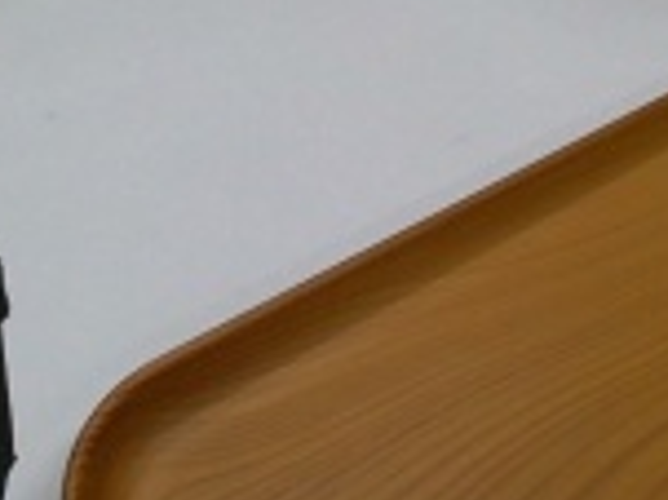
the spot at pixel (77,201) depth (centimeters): 24
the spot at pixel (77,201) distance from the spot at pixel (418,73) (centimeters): 11
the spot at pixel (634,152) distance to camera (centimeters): 26
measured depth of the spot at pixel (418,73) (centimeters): 29
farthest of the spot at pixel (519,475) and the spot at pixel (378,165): spot at pixel (378,165)
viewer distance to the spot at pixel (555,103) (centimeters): 28
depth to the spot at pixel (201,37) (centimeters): 30
